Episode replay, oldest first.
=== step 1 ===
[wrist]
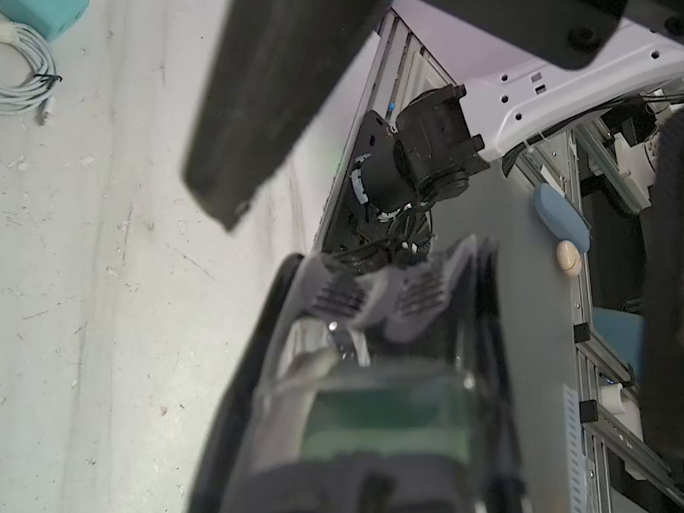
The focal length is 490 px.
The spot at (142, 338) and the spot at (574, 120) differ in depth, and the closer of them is the spot at (142, 338).
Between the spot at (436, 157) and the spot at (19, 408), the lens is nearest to the spot at (19, 408).
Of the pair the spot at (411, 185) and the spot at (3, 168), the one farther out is the spot at (411, 185).
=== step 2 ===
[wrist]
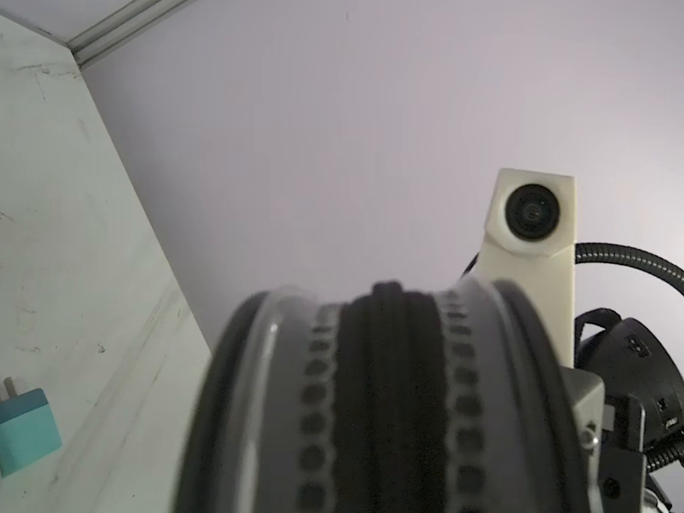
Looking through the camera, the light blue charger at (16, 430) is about 0.387 meters away.
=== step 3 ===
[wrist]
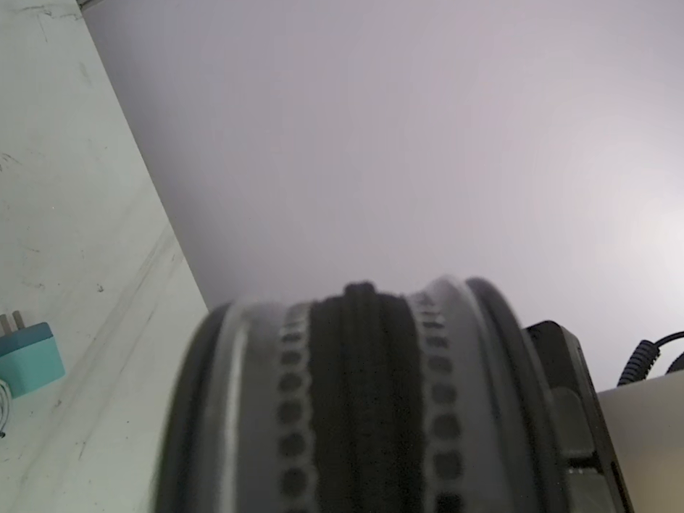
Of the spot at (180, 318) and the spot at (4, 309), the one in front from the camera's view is the spot at (4, 309).
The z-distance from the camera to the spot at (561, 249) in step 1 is 0.825 meters.
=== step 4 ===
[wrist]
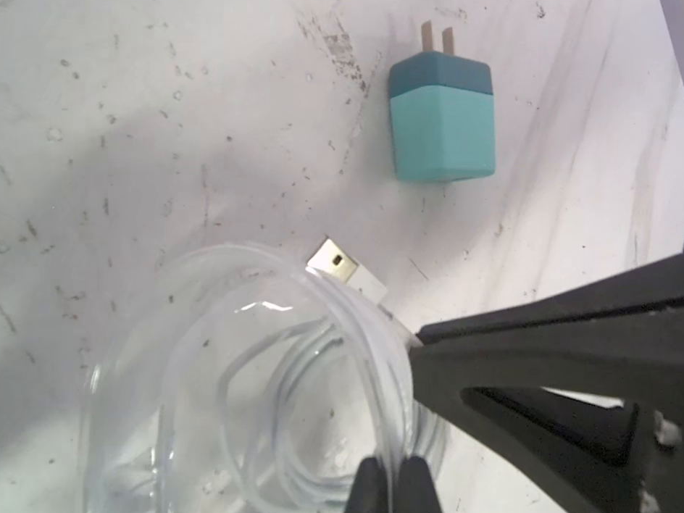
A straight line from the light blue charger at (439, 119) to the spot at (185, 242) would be 0.099 meters long.
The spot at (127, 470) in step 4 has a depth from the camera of 0.148 meters.
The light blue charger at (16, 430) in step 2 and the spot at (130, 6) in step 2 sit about 0.608 meters from each other.
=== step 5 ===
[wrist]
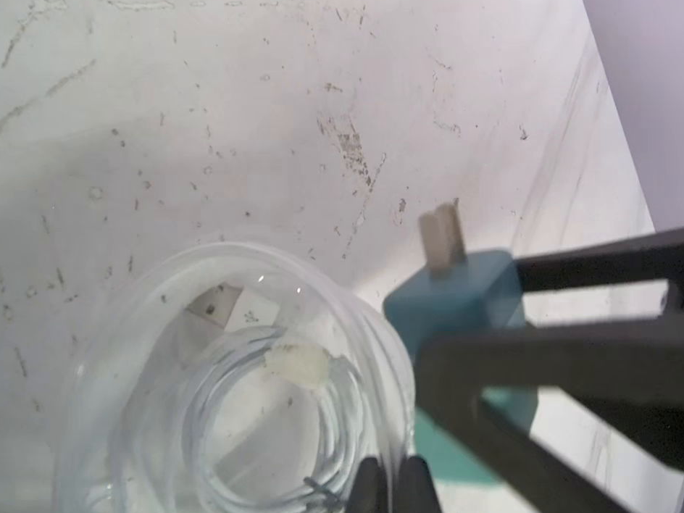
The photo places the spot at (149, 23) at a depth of 0.165 meters.
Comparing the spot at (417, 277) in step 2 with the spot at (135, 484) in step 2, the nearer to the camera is the spot at (135, 484) in step 2.
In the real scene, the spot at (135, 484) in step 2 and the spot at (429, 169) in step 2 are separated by 0.501 meters, point to point.
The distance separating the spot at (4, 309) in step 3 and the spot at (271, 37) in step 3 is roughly 0.497 meters.
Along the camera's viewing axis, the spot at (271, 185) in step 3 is 0.788 meters out.
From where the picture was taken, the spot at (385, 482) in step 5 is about 0.091 meters away.
